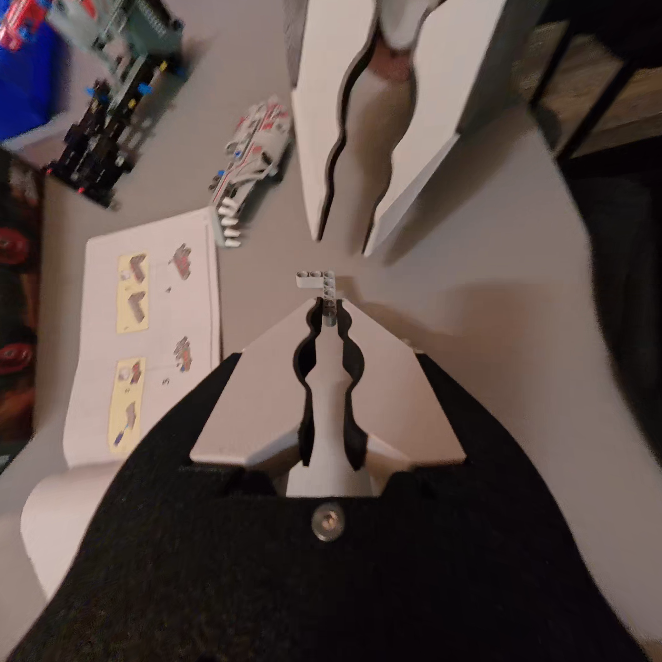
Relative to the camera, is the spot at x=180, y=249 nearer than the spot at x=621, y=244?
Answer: No
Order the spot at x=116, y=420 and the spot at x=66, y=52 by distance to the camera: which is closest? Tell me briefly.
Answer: That's the spot at x=116, y=420.
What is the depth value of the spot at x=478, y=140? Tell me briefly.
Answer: Approximately 19.7 centimetres.
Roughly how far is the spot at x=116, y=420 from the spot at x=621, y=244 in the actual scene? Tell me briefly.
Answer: It's about 34.2 centimetres.
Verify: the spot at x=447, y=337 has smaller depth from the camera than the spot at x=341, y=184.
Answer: Yes
